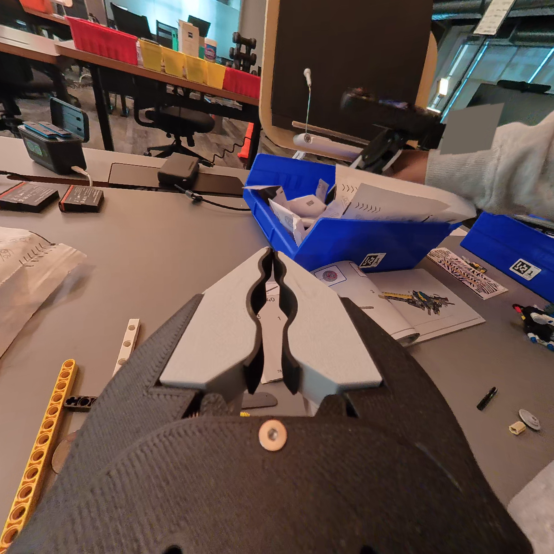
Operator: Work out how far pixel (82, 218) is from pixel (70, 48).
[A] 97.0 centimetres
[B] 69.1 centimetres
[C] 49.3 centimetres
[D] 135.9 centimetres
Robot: D
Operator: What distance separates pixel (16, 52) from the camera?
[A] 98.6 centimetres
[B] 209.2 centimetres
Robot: A
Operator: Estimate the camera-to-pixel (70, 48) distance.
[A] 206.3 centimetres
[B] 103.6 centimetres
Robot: B
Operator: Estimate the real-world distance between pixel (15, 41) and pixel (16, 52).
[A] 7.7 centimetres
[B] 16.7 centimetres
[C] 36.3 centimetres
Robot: B
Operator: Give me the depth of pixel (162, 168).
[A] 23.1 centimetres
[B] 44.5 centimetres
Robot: B
